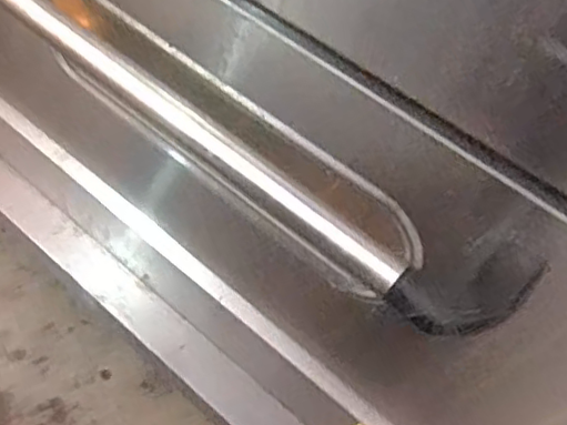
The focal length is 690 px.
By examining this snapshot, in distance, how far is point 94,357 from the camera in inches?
36.57

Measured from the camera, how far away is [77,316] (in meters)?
0.96

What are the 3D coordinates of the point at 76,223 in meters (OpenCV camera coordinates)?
(-0.252, 0.013, 0.812)

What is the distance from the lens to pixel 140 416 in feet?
2.93

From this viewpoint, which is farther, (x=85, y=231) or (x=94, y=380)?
(x=94, y=380)

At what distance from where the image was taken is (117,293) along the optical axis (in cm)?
76.8

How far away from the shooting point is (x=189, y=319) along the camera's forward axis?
75.6cm

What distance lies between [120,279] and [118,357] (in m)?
0.21

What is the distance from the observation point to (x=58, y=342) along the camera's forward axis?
0.93 meters

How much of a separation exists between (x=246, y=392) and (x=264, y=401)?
21 millimetres

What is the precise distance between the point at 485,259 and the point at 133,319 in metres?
0.46

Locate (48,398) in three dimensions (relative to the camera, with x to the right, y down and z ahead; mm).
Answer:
(-313, 249, 881)

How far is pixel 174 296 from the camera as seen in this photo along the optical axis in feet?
2.50

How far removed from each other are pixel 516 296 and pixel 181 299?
1.472 ft

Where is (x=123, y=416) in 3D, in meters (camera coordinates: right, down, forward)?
(-0.212, 0.271, 0.889)

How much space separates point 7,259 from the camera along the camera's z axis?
0.99 m

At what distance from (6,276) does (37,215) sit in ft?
0.68

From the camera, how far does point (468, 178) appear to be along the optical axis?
768 millimetres

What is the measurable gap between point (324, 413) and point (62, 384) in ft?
1.27

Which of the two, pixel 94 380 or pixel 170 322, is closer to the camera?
pixel 170 322
